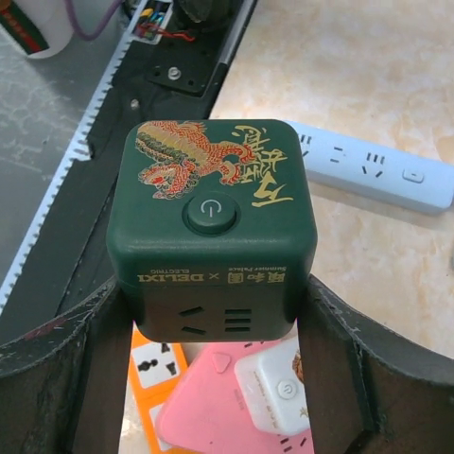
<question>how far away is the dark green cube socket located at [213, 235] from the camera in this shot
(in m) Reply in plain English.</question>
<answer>The camera sees the dark green cube socket located at [213, 235] at a depth of 0.105 metres.</answer>
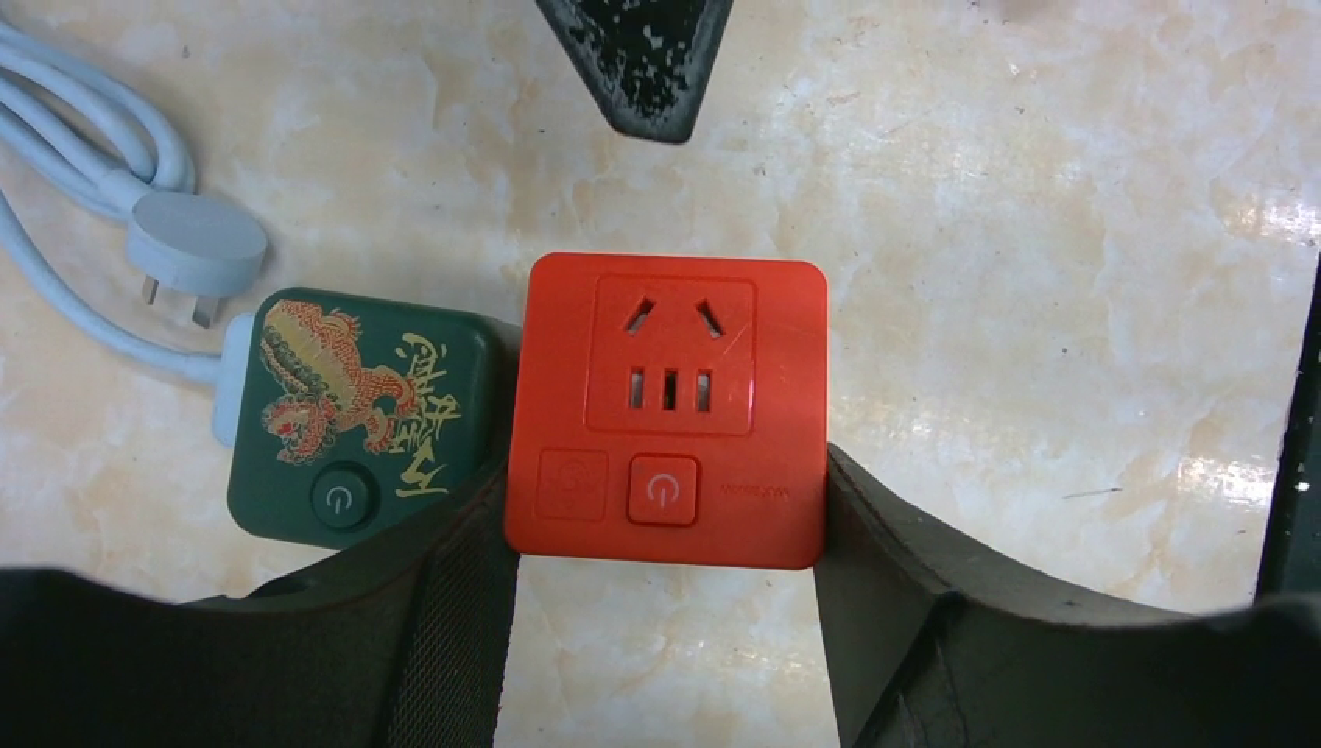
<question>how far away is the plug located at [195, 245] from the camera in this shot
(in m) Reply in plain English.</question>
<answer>The camera sees the plug located at [195, 245] at a depth of 0.207 metres.</answer>
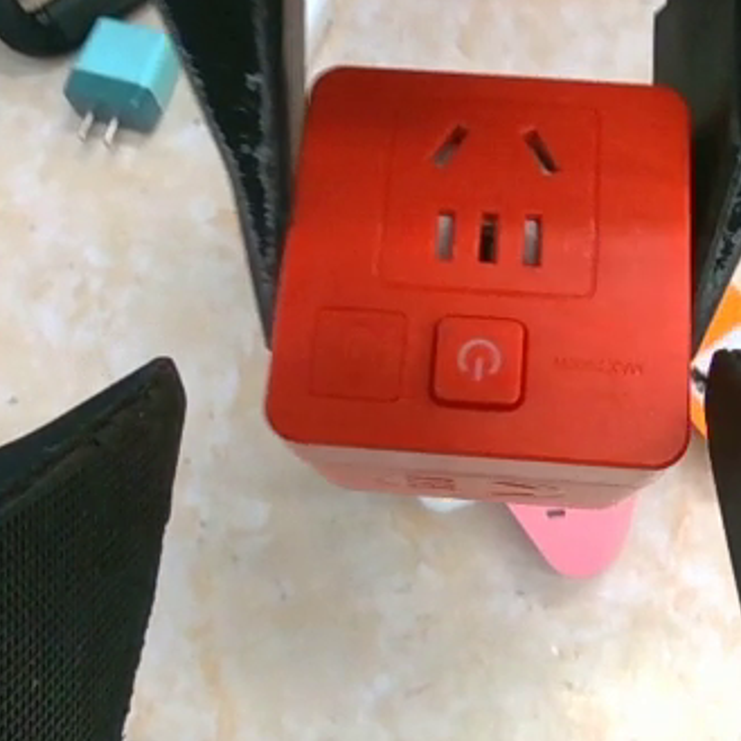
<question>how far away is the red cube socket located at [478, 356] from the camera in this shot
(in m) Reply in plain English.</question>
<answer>The camera sees the red cube socket located at [478, 356] at a depth of 0.135 metres.</answer>
